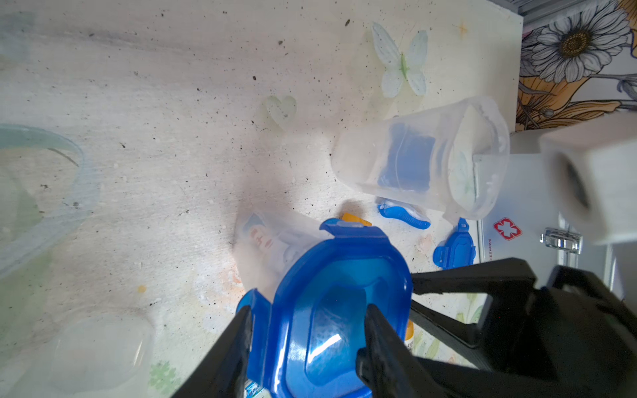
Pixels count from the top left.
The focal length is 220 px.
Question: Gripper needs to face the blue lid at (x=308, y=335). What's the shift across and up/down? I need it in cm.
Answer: left: 0.1 / down: 0.6

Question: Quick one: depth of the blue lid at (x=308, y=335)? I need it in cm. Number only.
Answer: 9.5

